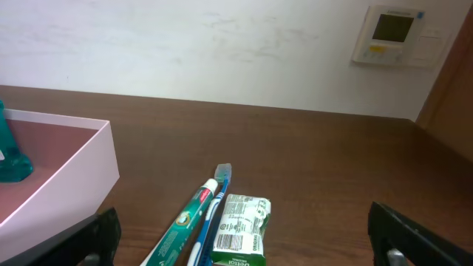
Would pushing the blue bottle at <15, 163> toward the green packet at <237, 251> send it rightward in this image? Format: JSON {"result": "yes"}
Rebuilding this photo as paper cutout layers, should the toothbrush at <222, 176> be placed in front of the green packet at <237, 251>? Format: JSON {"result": "no"}
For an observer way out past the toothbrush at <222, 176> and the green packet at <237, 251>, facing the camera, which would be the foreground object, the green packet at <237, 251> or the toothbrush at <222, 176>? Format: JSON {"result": "the toothbrush"}
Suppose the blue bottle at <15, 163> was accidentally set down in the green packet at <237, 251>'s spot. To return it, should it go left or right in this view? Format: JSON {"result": "left"}
